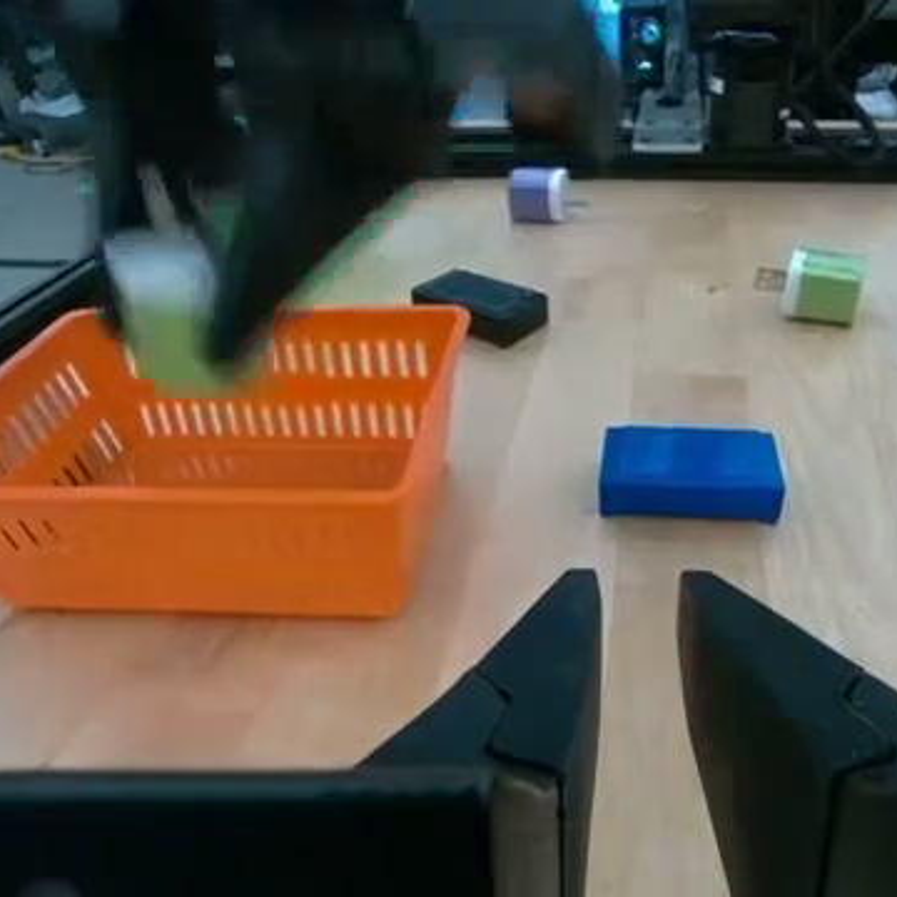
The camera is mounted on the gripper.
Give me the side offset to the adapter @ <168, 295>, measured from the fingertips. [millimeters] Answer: left 102 millimeters
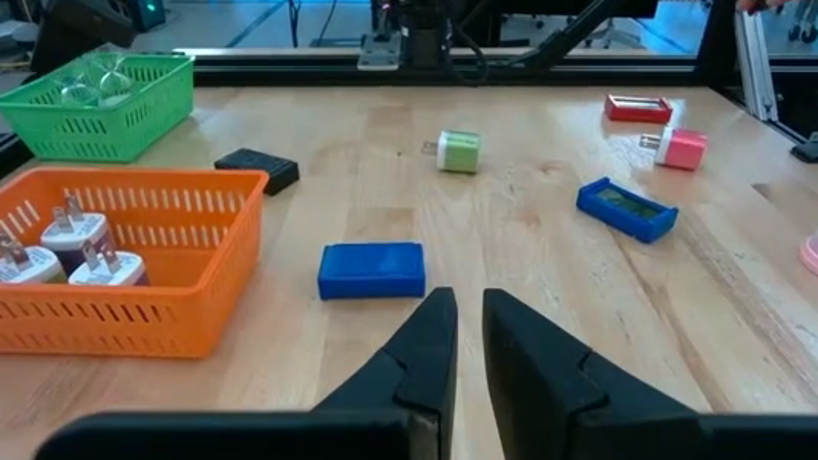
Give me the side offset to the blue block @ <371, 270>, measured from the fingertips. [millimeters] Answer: left 39 millimeters
